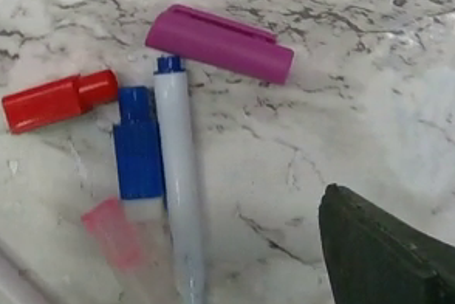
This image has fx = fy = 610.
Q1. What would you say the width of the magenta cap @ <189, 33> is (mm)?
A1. 14 millimeters

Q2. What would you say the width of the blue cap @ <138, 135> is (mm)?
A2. 13 millimeters

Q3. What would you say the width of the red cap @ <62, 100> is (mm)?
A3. 11 millimeters

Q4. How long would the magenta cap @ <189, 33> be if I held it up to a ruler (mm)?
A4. 40 millimeters

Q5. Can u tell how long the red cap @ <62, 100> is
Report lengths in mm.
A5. 34 millimeters

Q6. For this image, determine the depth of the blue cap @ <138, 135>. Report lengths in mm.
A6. 179 millimeters

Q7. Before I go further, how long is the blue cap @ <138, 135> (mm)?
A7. 32 millimeters

